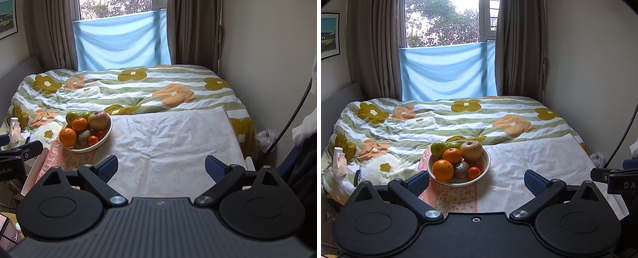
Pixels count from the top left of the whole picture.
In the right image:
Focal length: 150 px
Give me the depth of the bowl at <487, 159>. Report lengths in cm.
46.0cm.
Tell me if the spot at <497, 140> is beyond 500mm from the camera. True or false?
True.
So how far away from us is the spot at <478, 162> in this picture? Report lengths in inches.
17.4in.
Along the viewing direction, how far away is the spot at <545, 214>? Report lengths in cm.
5.8cm.
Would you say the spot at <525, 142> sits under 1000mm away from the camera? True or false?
True.
